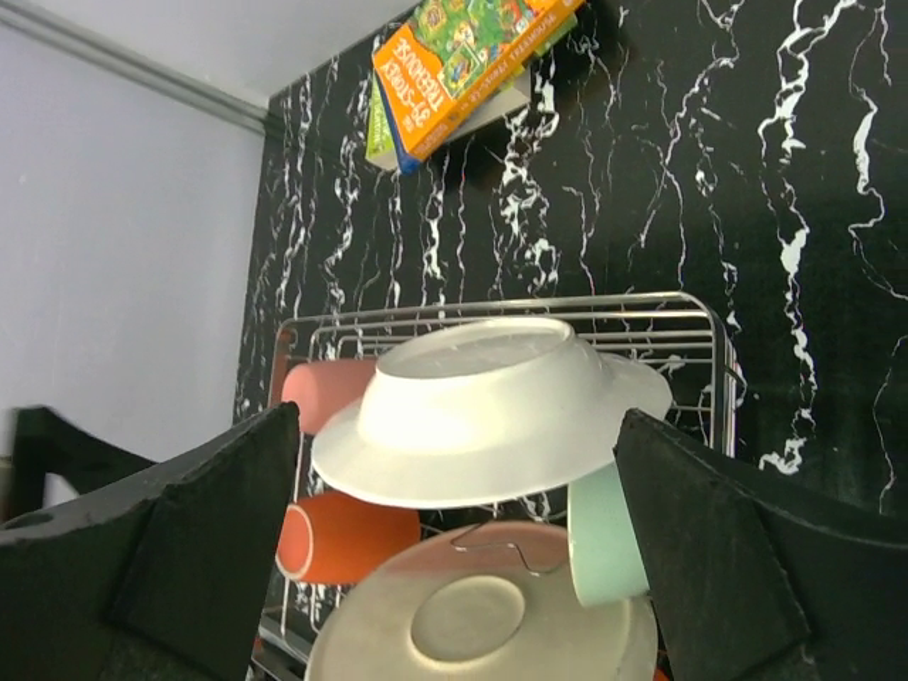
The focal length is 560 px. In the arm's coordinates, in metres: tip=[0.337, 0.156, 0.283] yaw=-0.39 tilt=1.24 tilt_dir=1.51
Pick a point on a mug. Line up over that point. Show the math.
Mug: pixel (338, 538)
Spot straight below the gripper: (756, 450)
Error right in the image ≈ -0.280 m
Error up in the image ≈ -0.059 m
Image right, in the arm's axes = (cos(yaw), sin(yaw)) = (cos(-0.39), sin(-0.39)) = (0.925, -0.380)
Image up, in the arm's axes = (-sin(yaw), cos(yaw)) = (0.380, 0.925)
Move = error right · image right + error up · image up = -0.280 · (0.925, -0.380) + (-0.059) · (0.380, 0.925) = (-0.281, 0.052) m
Target = tip + move = (0.337, 0.156) + (-0.281, 0.052) = (0.056, 0.208) m
Distance to move = √((-0.281)² + 0.052²) = 0.286 m
Lined up already (within 0.02 m)? 0.286 ≥ 0.02, so no
